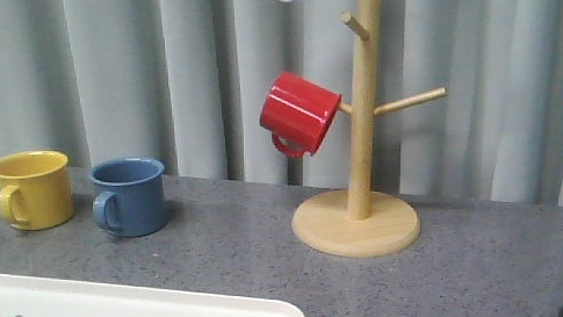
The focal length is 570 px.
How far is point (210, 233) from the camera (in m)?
0.638
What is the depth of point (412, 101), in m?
0.593
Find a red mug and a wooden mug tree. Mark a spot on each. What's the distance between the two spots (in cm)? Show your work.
Red mug: pixel (298, 112), depth ≈ 59.6 cm
Wooden mug tree: pixel (358, 222), depth ≈ 65.6 cm
Gap in the image plane ≈ 13.1 cm
Depth gap = 65.6 − 59.6 = 6.0 cm
Distance = √(gap in the image plane² + depth gap²) = √(13.1² + 6.0²) = 14.4 cm
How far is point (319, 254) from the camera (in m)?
0.612
